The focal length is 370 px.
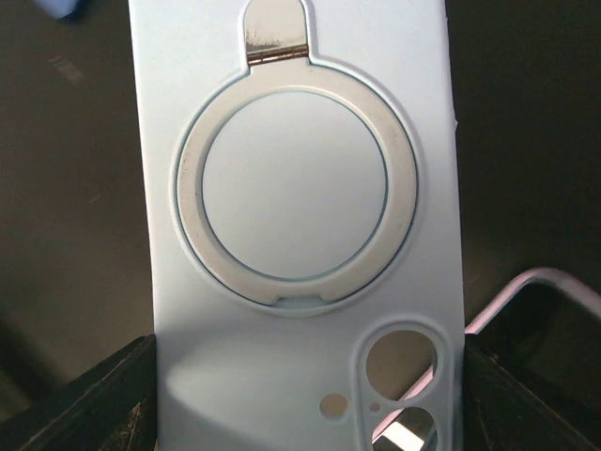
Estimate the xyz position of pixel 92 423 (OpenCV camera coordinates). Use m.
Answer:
(-0.035, 0.034, 0.063)

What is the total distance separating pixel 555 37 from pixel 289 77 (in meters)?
0.167

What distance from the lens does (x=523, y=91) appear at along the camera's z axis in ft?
0.590

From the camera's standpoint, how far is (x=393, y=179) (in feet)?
0.269

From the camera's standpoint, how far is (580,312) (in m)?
0.159

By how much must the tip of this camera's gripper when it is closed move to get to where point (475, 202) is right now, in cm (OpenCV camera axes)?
(8.8, -4.6, 9.0)

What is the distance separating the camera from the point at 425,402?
3.27 inches

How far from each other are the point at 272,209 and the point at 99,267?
25.0 centimetres

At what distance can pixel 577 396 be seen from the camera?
0.517 ft

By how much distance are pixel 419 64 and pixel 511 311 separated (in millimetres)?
136

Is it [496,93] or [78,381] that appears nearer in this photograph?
[78,381]

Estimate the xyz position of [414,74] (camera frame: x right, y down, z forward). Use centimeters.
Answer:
(2.6, -3.4, 8.2)

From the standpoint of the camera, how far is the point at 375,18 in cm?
8.1

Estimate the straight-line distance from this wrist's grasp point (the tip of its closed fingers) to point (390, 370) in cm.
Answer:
12.2

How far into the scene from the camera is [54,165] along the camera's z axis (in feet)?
1.009

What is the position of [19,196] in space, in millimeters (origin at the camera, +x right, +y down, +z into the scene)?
(-248, -27, 324)

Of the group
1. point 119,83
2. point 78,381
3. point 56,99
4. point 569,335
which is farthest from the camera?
point 56,99

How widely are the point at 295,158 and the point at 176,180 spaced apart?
29mm

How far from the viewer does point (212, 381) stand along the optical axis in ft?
0.274

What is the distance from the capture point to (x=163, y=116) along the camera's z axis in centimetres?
8.7

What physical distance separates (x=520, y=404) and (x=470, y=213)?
0.138 meters

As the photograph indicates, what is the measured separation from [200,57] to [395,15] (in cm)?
4.5

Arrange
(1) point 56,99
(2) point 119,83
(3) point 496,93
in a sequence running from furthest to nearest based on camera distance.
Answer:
(1) point 56,99
(2) point 119,83
(3) point 496,93

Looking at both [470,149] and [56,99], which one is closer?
[470,149]

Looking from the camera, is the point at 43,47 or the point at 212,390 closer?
the point at 212,390

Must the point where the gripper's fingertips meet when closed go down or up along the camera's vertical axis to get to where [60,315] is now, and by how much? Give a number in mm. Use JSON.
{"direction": "down", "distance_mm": 39}

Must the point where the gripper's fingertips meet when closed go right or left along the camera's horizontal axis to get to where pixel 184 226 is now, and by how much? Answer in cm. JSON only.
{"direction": "left", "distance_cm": 2.9}
